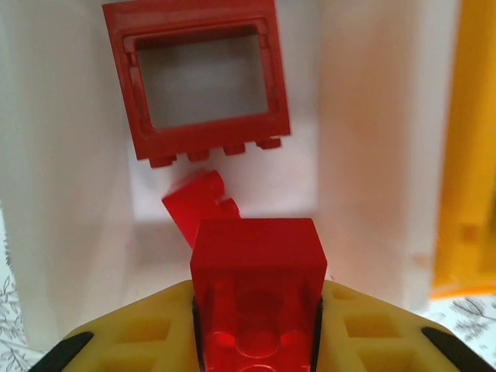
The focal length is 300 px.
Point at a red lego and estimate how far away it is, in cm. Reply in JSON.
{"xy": [149, 23], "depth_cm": 11.1}
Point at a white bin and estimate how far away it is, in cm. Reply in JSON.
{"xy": [97, 244], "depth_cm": 11.0}
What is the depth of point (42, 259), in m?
0.080
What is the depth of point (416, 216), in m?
0.090
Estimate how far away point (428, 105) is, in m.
0.083
